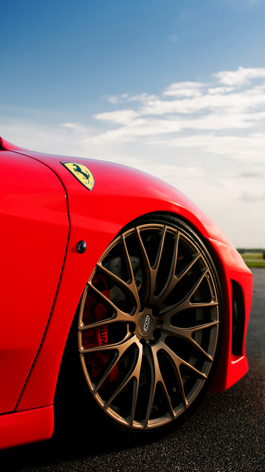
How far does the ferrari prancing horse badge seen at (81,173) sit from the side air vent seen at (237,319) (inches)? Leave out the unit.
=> 27.9
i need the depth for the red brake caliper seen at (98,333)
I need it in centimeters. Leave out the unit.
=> 140.7
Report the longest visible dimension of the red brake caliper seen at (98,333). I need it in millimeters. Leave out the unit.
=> 305
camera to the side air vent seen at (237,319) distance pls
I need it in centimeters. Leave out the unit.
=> 170.7
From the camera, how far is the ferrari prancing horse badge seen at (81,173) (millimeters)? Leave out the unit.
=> 1406
